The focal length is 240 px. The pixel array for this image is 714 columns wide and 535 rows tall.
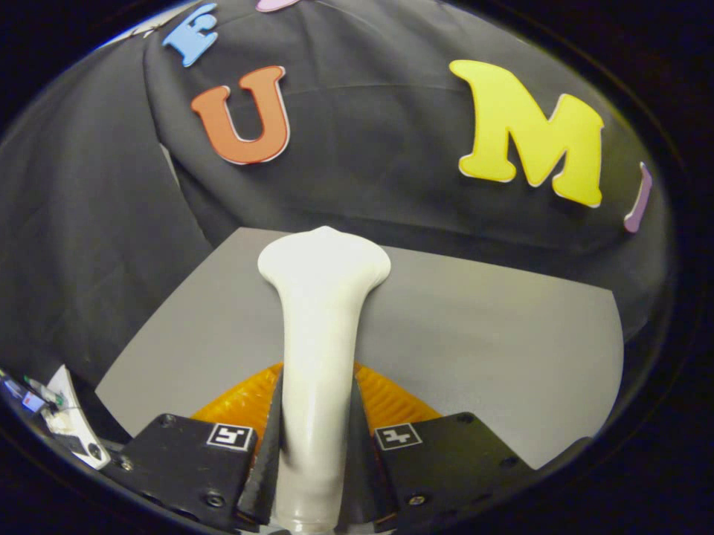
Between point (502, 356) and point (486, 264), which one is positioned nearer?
point (502, 356)

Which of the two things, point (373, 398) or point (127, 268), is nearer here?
point (373, 398)

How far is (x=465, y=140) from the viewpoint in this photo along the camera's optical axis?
0.353 metres

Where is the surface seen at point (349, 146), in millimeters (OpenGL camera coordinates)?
(-5, 283, -432)

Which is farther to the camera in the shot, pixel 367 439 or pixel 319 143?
pixel 319 143

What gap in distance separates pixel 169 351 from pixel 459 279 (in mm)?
278

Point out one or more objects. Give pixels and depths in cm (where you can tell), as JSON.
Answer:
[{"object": "grey table", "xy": [493, 349], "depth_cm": 15.6}, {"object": "garment steamer", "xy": [314, 357]}]

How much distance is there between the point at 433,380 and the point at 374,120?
473 millimetres

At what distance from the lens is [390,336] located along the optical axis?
0.174 meters

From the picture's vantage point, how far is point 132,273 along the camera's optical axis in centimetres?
49.5

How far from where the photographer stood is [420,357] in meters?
0.159

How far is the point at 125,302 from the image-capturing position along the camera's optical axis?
0.481m

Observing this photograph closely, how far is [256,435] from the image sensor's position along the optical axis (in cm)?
6.0

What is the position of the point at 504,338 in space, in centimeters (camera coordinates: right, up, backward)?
(12.6, -6.5, -16.2)

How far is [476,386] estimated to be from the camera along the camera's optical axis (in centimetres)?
13.5

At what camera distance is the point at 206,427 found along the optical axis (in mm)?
52

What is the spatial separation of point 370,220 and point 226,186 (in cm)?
41.3

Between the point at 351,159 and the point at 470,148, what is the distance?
24.9 centimetres
